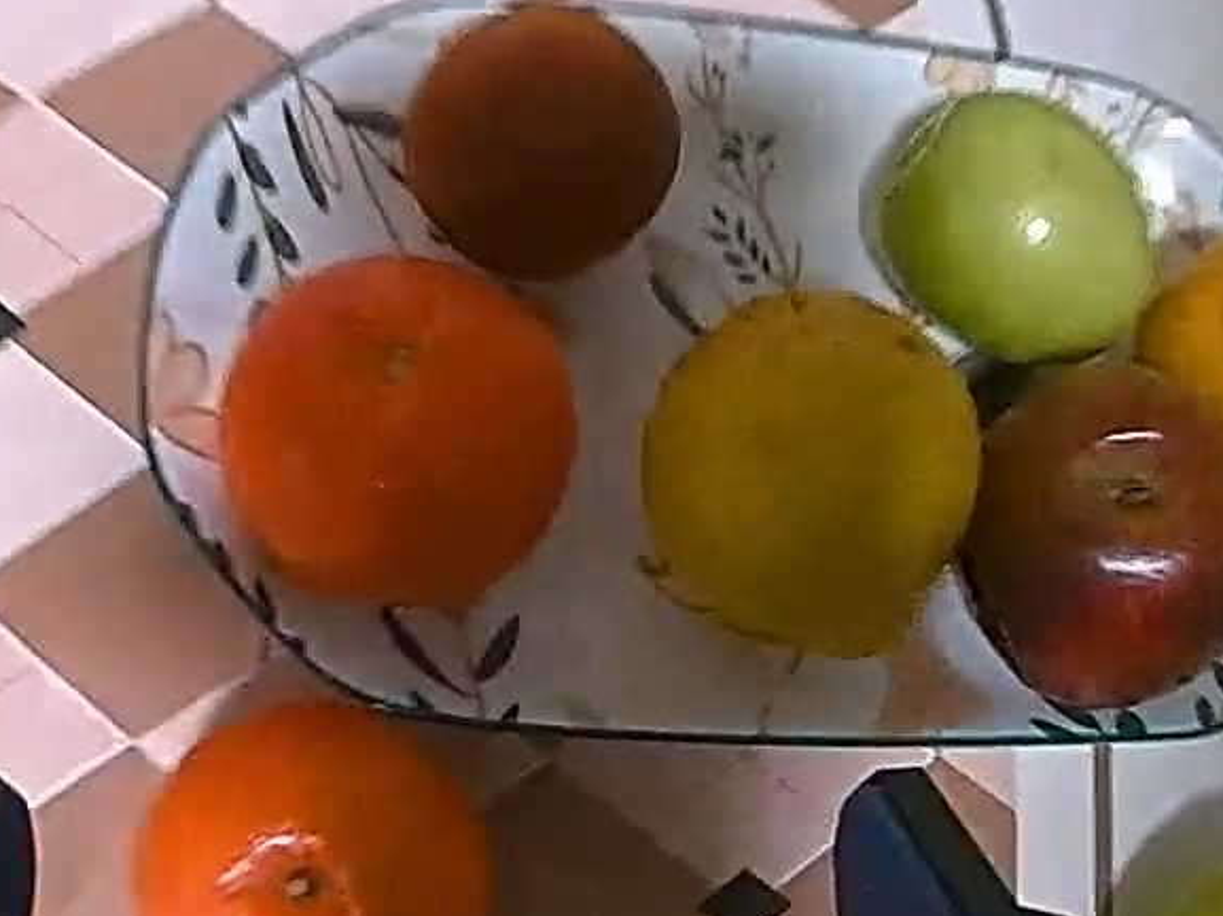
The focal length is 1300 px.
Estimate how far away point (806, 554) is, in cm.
21.1
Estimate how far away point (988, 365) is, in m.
0.258
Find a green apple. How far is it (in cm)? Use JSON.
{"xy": [1012, 225], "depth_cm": 23.1}
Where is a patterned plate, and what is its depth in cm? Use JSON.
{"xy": [293, 177], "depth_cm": 27.4}
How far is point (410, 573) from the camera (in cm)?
22.2
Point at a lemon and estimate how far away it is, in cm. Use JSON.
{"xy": [812, 444], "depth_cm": 20.8}
